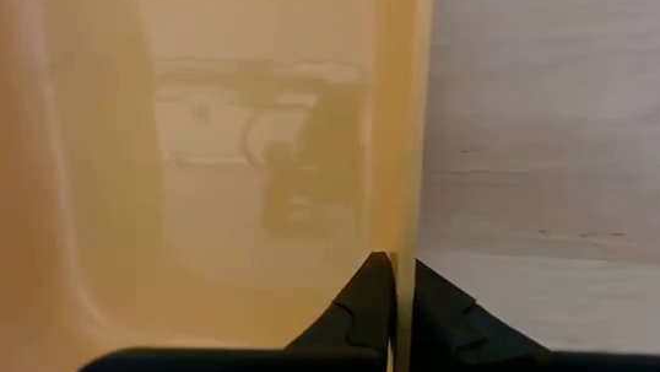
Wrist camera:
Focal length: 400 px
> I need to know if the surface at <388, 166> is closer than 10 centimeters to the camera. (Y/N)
N
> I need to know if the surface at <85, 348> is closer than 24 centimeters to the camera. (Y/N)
Y
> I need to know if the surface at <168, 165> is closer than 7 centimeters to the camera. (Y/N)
N
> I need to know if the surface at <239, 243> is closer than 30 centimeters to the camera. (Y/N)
Y
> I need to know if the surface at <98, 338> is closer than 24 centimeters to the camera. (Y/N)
Y
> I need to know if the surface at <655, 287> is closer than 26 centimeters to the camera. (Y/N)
Y
